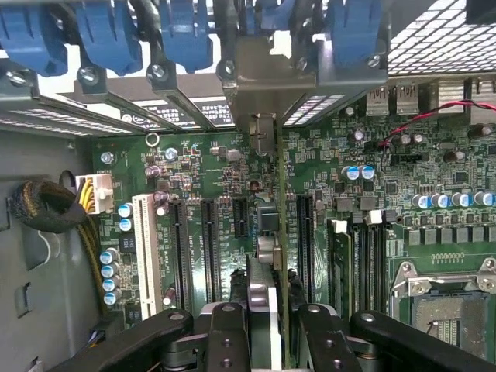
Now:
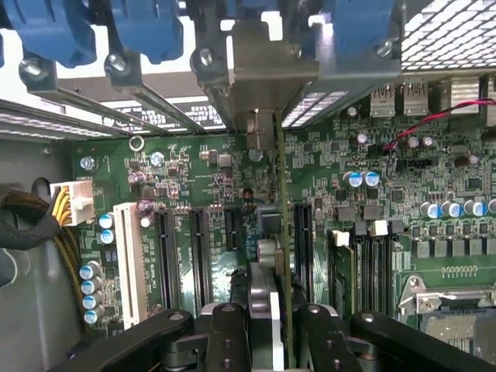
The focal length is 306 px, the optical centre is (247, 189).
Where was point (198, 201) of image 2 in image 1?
[209, 193]
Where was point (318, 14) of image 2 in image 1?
[321, 33]
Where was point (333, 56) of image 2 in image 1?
[332, 67]
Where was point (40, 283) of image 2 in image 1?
[66, 265]
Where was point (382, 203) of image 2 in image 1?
[377, 195]
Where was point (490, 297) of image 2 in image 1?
[475, 281]
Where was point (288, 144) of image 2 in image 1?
[291, 141]
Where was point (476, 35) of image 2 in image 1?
[455, 46]
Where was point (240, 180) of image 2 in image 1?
[247, 173]
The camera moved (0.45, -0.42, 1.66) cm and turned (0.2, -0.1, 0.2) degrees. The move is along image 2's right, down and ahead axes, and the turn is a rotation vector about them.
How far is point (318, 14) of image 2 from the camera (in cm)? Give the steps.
In image 1: (321, 33)
Lens distortion: small
Corrected for the turn = (321, 33) rotated by (-0.2, 0.1, -0.2) degrees = (321, 34)
Disparity in y = 34 - 14 = 20 px
Pixels from centre = 34 - 189 = -155 px
Depth = (focal length × move down - pixels from centre × move ahead) / disparity = (306 × (-0.42) - (-155) × 1.66) / 20 = (-128.52 - (-257.3)) / 20 = 128.78 / 20 = 6.4 cm
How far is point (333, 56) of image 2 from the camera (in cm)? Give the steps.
In image 1: (332, 67)
Lens distortion: small
Corrected for the turn = (332, 67) rotated by (-0.2, 0.1, -0.2) degrees = (332, 68)
Disparity in y = 68 - 56 = 12 px
Pixels from centre = 68 - 189 = -121 px
Depth = (focal length × move down - pixels from centre × move ahead) / disparity = (306 × (-0.42) - (-121) × 1.66) / 12 = (-128.52 - (-200.86)) / 12 = 72.34 / 12 = 6.0 cm
